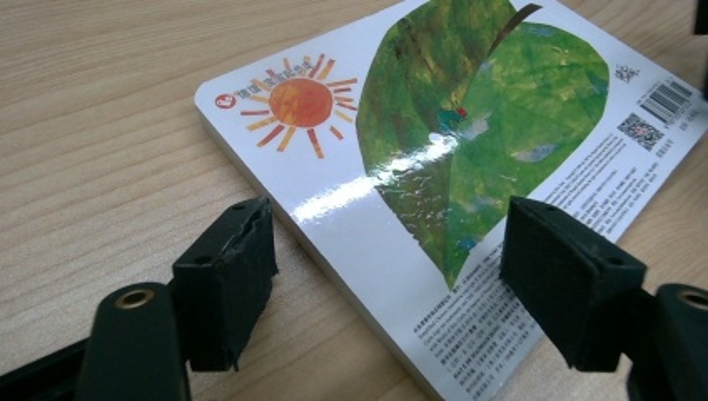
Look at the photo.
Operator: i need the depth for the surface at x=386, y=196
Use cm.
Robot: 11.6 centimetres
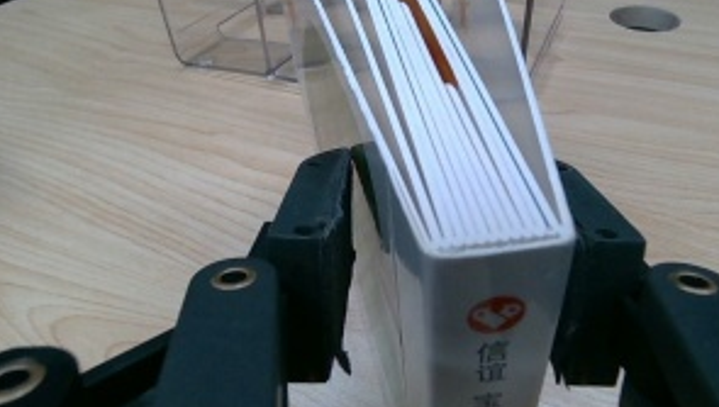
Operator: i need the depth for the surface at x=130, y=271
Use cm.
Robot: 23.3 centimetres
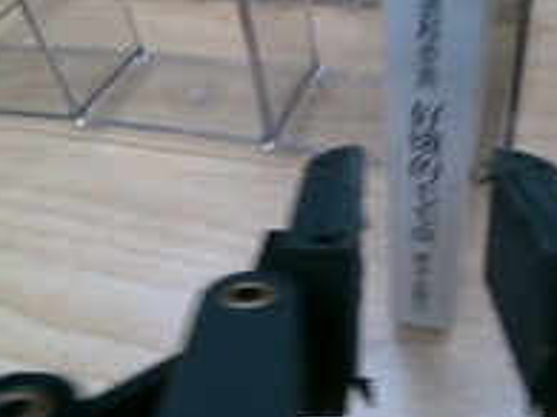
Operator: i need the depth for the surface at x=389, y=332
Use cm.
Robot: 16.6 centimetres
